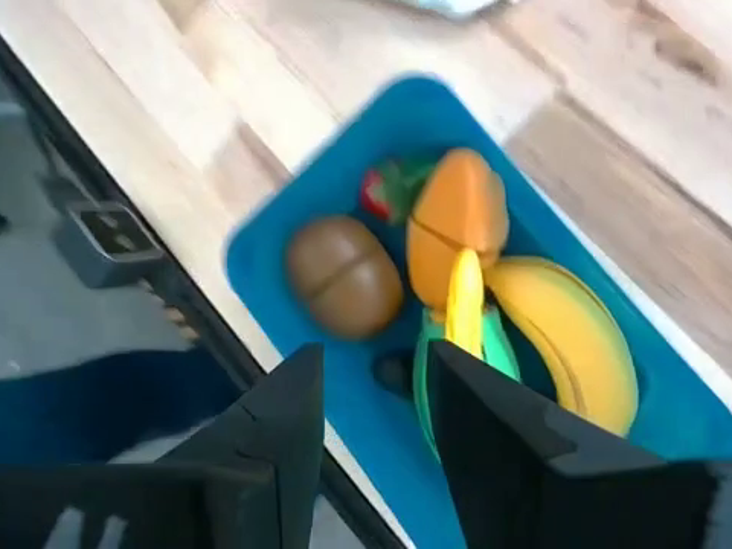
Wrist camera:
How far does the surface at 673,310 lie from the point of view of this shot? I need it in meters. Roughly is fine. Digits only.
0.24
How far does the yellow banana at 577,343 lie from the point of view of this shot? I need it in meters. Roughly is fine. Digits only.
0.22
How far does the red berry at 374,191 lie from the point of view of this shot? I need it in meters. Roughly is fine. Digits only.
0.23
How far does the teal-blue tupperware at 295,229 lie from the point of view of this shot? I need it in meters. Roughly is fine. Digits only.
0.24
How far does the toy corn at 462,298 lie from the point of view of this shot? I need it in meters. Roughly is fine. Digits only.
0.21
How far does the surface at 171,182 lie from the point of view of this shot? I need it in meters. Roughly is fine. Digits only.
0.31
